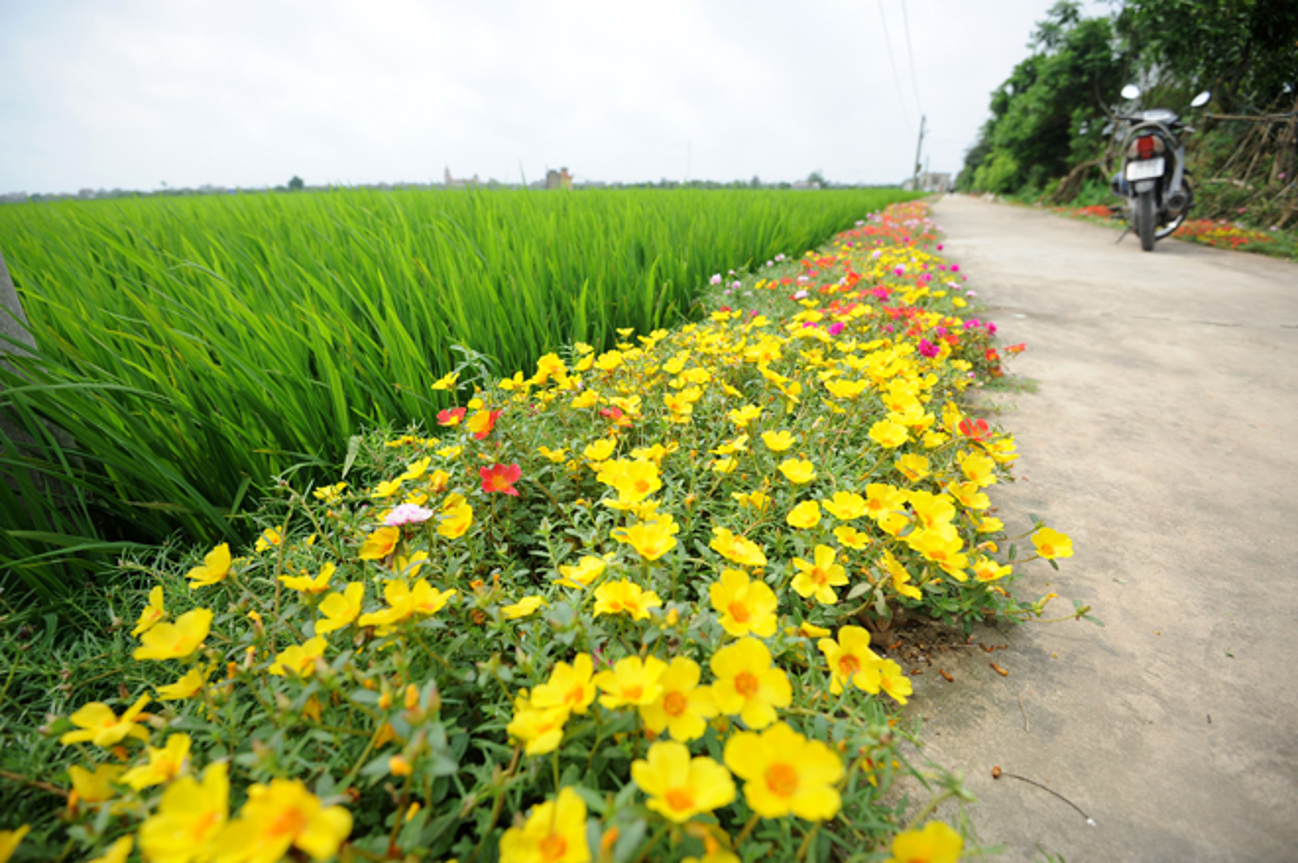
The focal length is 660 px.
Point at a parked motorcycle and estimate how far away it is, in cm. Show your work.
Pixel: (1155, 170)
Edges: (1139, 89), (1151, 250)
Span in pixels = √((1151 - 1139)² + (250 - 89)²) = 161 px
Real span ≈ 112.0 cm
Distance = focal length × real span / span in pixels = 660 × 112.0 / 161 = 459.1 cm
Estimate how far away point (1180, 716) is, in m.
1.12
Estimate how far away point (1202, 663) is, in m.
1.20
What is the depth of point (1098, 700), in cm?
115.1
